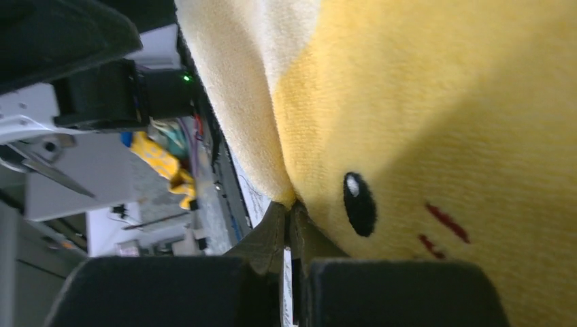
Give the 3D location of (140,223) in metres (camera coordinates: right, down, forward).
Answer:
(-1.028, 0.380, 2.001)

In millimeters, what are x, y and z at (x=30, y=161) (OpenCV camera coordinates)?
(-555, -12, 623)

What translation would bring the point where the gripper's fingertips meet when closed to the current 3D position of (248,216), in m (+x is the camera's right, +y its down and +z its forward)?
(-0.040, 0.030, 0.133)

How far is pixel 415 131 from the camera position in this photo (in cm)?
6.9

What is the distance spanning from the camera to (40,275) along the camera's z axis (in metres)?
3.435

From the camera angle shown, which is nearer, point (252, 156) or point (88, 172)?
point (252, 156)

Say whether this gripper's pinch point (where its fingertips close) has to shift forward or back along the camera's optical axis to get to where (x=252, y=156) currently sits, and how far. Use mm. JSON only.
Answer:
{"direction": "back", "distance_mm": 20}

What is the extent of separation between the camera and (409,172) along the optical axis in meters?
0.073

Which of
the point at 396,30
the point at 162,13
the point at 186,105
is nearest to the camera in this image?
the point at 396,30

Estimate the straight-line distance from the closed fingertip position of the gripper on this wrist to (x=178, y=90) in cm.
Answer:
28.6

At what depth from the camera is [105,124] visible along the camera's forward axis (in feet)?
1.095

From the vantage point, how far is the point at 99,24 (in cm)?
11.1

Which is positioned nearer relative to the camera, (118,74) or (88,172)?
(118,74)

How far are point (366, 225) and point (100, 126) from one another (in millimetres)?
349

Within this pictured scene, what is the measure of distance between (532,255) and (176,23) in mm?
203

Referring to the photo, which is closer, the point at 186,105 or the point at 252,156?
the point at 252,156

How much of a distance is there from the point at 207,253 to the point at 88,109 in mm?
526

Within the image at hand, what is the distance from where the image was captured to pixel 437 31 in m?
0.062

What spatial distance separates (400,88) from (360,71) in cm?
1.4

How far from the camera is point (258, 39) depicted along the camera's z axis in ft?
0.380

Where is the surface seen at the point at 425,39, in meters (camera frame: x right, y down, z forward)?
(0.030, -0.028, 0.064)

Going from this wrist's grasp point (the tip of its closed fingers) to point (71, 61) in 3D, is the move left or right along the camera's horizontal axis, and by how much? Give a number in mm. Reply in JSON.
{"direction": "left", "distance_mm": 87}

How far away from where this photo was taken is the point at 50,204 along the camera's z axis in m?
2.006

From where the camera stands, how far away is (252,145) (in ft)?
0.421

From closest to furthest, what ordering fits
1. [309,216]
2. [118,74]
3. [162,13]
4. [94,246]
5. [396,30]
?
[396,30]
[309,216]
[162,13]
[118,74]
[94,246]

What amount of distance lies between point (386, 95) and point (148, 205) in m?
2.261

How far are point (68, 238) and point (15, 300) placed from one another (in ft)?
2.746
